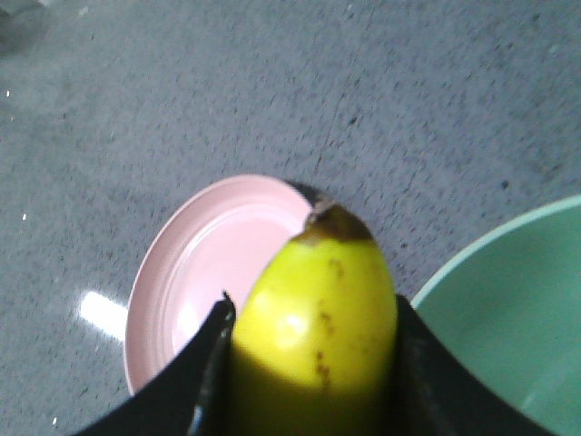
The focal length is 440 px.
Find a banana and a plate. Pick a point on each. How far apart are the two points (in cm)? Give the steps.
Banana: pixel (318, 301), depth: about 8.3 cm
Plate: pixel (195, 259), depth: about 38.3 cm
Difference across the image: about 9.3 cm
Depth difference = 38.3 - 8.3 = 30.0 cm
Total distance = sqrt(difference across the image^2 + depth difference^2) = sqrt(9.3^2 + 30.0^2) = 31.4 cm
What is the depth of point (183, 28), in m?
0.55
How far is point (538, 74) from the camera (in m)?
0.29
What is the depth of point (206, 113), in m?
0.46
